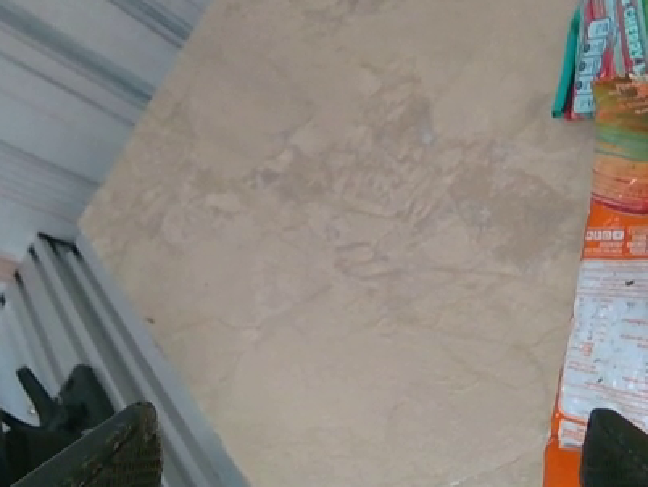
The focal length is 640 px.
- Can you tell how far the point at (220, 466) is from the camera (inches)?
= 14.6
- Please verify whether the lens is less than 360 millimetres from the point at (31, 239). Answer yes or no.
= no
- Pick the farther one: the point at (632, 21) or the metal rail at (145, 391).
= metal rail at (145, 391)
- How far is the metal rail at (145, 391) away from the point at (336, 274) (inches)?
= 7.0
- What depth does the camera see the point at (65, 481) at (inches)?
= 2.8
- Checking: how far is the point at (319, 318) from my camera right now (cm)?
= 35.7
